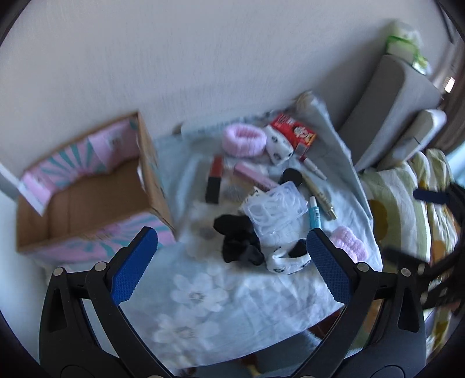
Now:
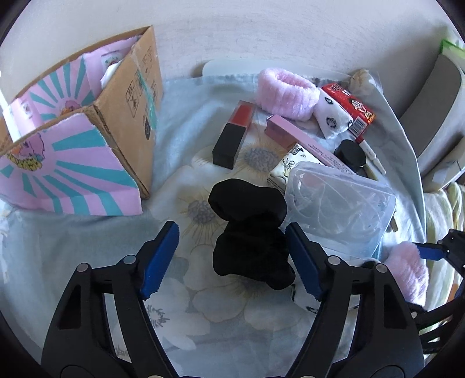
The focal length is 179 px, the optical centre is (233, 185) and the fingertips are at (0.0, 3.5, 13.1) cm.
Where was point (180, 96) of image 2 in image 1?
[170, 154]
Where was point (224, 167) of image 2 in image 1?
[213, 203]
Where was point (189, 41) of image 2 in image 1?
[167, 112]
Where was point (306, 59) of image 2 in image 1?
[256, 100]
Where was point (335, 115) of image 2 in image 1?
[279, 151]
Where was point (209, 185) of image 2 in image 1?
[208, 217]
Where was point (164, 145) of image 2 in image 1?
[172, 197]
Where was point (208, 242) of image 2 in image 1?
[215, 248]
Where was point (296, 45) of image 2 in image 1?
[246, 93]
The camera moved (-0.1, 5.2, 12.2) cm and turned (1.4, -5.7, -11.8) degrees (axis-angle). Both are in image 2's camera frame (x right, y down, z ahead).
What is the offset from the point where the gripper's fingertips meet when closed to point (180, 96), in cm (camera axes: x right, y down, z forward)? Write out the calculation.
Match in image 1: (170, 154)
Lens distortion: too large to triangulate
Depth by eye ≈ 22.8 cm
Right of the camera ≈ -7.6 cm
Down from the camera ≈ -12.8 cm
From the fingertips = (right, down, depth) − fingertips = (-7.6, -12.8, 22.8) − (0.0, 3.5, 13.1) = (-7.6, -16.3, 9.7) cm
Would the fingertips close on that exact spot? no
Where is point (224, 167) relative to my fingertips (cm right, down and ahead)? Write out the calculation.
Match in image 1: (213, 203)
Lens distortion: small
With the camera's turn undone = (213, 203) rotated by (-1.4, 5.7, 11.8) degrees = (227, 205)
Disparity in y = 205 − 167 = 38 px
Pixels from centre = 205 − 185 = 20 px
Depth = (focal length × move down − pixels from centre × move ahead) ÷ disparity = (179 × 5.2 − 20 × 12.2) ÷ 38 = (930.8 − 244) ÷ 38 = 686.8 ÷ 38 = 18.1 cm
Right of the camera = (x − centre x) × depth ÷ focal length = (224 − 233) × 18.1 ÷ 179 = -0.9 cm
Down from the camera = (y − centre y) × depth ÷ focal length = (167 − 185) × 18.1 ÷ 179 = -1.8 cm
From the fingertips = (right, down, depth) − fingertips = (-0.9, -1.8, 18.1) − (0.0, 3.5, 13.1) = (-0.9, -5.3, 5.0) cm
Would the fingertips close on that exact spot? no
